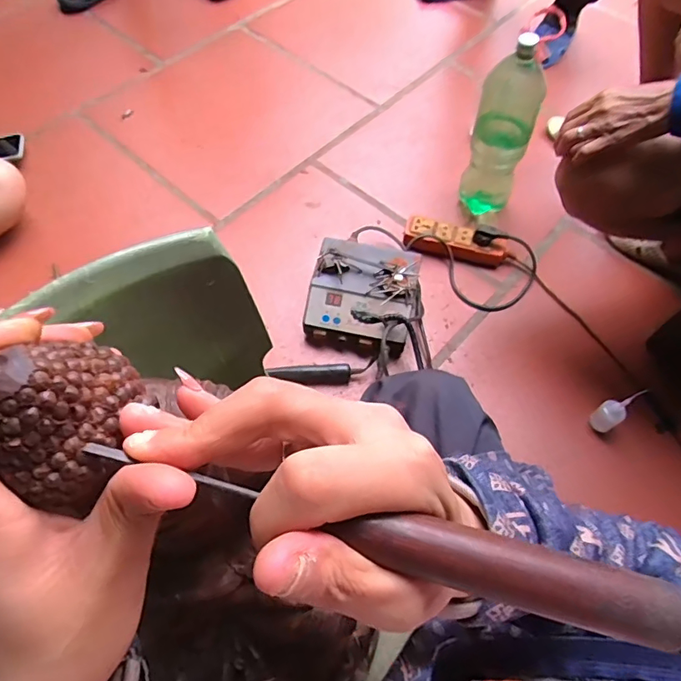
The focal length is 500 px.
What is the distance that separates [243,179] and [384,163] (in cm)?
29.3

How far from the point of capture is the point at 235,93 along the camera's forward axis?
113.9cm

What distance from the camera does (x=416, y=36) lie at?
4.063 ft

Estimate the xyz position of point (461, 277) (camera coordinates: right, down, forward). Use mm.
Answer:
(221, -115, 903)

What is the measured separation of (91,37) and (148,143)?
411mm

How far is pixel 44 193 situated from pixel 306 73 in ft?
2.08

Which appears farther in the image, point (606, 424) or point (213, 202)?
point (213, 202)

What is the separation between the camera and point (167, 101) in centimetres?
112.8

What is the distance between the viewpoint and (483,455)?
533mm

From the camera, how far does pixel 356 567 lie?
5.62 inches

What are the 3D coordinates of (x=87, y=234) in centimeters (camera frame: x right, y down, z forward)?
(-49.6, -20.7, 97.3)

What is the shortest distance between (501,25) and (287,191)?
72.7cm

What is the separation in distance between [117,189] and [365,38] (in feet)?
2.36

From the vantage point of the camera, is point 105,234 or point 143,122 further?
point 143,122

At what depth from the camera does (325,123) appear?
3.552 feet

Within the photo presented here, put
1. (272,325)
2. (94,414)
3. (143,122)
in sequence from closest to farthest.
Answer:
(94,414) → (272,325) → (143,122)

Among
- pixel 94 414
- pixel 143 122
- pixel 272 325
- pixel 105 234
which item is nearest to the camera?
pixel 94 414

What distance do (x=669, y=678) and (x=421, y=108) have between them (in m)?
1.10

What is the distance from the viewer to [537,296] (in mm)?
884

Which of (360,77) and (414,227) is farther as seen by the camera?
(360,77)

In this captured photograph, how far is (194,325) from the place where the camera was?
40.5 cm

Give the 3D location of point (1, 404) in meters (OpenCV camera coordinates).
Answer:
(-0.095, 0.018, 0.140)

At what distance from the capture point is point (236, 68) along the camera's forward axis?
117.4 centimetres
